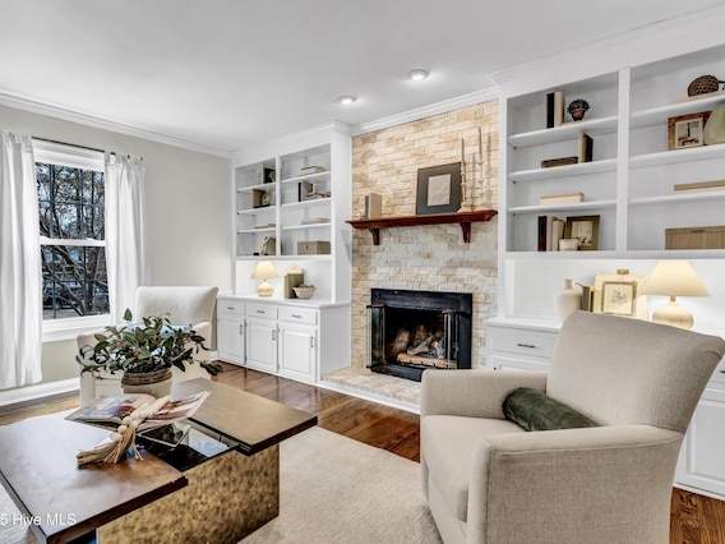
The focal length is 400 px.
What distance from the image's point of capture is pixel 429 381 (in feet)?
6.20

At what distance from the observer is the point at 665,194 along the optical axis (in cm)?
250

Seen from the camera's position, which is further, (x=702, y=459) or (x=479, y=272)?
(x=479, y=272)

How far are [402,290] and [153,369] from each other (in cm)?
240

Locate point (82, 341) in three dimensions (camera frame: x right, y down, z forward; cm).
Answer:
(-189, 47, 275)

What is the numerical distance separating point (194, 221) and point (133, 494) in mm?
3933

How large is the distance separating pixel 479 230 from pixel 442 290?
2.02 feet

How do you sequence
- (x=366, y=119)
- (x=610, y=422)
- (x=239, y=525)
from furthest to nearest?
(x=366, y=119)
(x=239, y=525)
(x=610, y=422)

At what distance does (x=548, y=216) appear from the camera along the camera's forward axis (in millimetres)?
2814

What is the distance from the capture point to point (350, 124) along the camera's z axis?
4.05 m

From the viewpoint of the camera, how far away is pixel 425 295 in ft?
12.0

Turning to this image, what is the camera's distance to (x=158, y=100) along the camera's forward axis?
342cm

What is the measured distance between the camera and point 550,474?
1125 millimetres

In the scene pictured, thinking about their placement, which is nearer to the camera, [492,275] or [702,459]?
[702,459]

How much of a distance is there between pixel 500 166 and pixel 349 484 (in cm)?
235

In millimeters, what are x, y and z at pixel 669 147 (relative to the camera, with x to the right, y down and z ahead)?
(1867, -756, 2406)

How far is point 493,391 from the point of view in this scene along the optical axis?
1858 millimetres

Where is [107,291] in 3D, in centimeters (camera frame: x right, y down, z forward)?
(-251, 20, 403)

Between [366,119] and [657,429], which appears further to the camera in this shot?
[366,119]

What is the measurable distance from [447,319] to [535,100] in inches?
72.5

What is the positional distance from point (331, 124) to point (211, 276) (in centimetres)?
235

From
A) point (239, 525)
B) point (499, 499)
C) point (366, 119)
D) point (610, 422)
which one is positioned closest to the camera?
point (499, 499)

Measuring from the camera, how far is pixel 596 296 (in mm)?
2662
